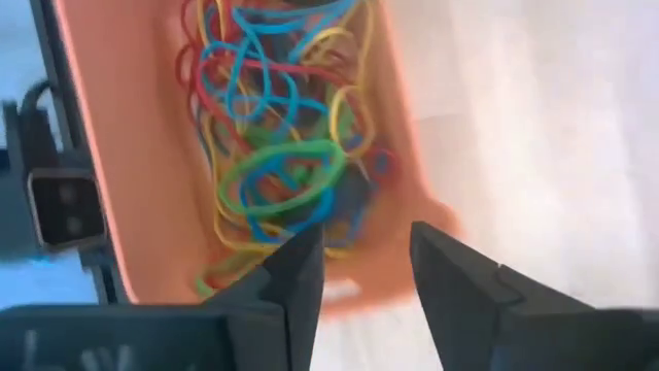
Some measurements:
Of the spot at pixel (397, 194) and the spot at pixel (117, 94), the spot at pixel (397, 194) is lower.
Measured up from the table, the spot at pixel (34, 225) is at 0.054 meters.
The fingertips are 0.108 meters off the table.
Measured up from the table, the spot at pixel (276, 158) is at 0.024 meters.
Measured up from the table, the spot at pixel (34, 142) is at 0.036 meters.
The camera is 0.216 meters above the table.
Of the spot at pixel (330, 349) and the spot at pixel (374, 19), the spot at pixel (330, 349) is lower.
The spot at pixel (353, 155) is 0.021 meters above the table.
